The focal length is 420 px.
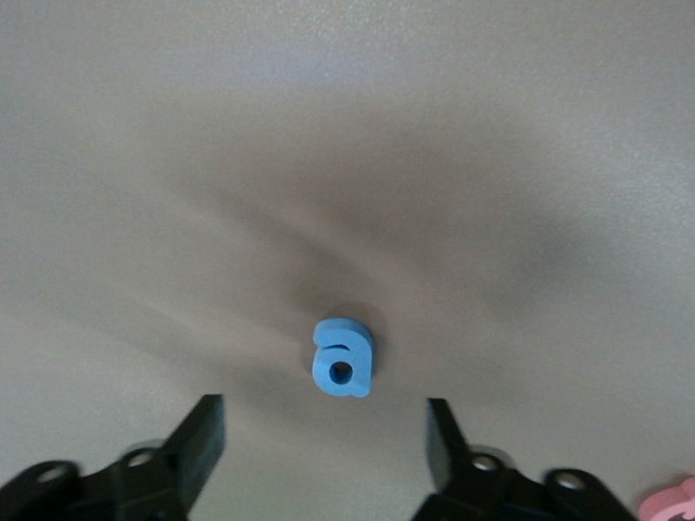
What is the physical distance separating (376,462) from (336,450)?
0.020 metres

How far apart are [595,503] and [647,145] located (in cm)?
11.2

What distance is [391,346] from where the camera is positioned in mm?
174

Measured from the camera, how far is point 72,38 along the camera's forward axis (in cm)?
13.3

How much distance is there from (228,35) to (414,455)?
0.188 metres

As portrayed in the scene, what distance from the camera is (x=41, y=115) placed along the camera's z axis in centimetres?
14.4

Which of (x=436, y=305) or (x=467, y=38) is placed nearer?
(x=467, y=38)

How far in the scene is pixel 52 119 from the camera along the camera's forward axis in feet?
0.472

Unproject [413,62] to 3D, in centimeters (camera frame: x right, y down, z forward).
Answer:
(2.0, -6.4, 13.1)

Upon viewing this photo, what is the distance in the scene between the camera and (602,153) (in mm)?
139

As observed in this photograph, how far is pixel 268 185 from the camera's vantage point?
150mm

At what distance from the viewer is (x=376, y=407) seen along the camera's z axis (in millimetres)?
188

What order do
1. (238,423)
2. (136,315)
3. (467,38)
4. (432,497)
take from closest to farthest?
(432,497) → (467,38) → (136,315) → (238,423)

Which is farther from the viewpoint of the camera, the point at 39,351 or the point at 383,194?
the point at 39,351

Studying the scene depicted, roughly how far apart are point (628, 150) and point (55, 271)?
217 mm

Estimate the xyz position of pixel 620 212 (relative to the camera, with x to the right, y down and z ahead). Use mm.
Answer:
(95, -19, 147)

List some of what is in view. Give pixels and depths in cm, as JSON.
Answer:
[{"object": "small blue letter", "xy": [344, 359], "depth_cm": 16.8}]

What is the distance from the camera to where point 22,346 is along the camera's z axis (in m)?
0.184
